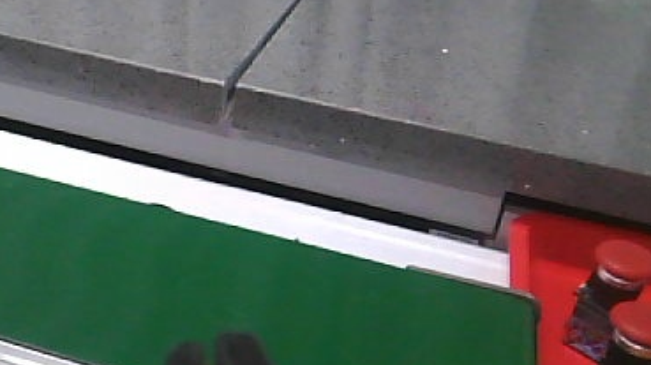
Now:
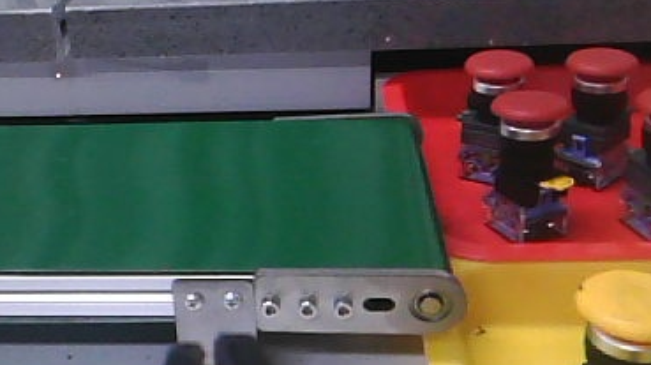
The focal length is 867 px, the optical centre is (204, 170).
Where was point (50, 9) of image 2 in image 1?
[223, 81]
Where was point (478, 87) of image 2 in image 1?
[602, 274]
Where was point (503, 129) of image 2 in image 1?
[616, 334]
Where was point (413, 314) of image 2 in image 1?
out of view
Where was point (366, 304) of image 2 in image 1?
out of view
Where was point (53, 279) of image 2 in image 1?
out of view
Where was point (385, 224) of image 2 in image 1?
out of view
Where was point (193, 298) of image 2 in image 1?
out of view
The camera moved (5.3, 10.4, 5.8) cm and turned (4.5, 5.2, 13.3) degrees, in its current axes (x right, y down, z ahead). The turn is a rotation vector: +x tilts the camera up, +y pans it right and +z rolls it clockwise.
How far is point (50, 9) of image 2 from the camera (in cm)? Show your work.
Same point in image 1: (223, 81)
Lens distortion: small
With the camera's turn undone = (223, 81) rotated by (-4.5, -5.2, -13.3) degrees = (132, 156)
Shift in y = 156 - 9 = 147 px
Pixels from centre = 156 - 170 = -14 px
Depth = (focal length * move down - pixels from centre * move ahead) / shift = (867 * 10.4 - (-14) * 5.8) / 147 = (9016.8 - (-81.2)) / 147 = 9098 / 147 = 61.9 cm
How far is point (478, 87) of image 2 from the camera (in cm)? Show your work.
Same point in image 1: (602, 274)
Lens distortion: small
With the camera's turn undone = (602, 274) rotated by (-4.5, -5.2, -13.3) degrees = (534, 255)
Shift in y = 255 - 87 = 168 px
Pixels from centre = 255 - 170 = 85 px
Depth = (focal length * move down - pixels from centre * move ahead) / shift = (867 * 10.4 - 85 * 5.8) / 168 = (9016.8 - 493) / 168 = 8523.8 / 168 = 50.7 cm
